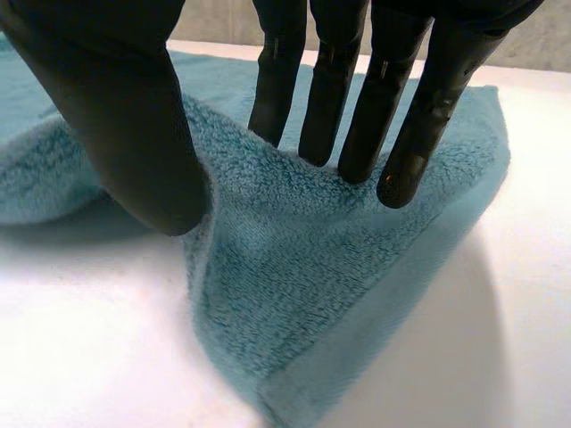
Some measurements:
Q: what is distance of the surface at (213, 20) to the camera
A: Roughly 68.3 cm
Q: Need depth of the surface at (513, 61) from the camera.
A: Roughly 54.9 cm
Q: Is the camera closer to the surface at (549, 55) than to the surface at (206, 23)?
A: Yes
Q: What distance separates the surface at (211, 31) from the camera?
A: Roughly 69.6 cm
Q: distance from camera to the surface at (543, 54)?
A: Roughly 53.3 cm
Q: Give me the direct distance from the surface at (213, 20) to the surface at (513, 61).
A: Roughly 53.4 cm
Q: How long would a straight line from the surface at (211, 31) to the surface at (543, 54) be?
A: Roughly 57.7 cm
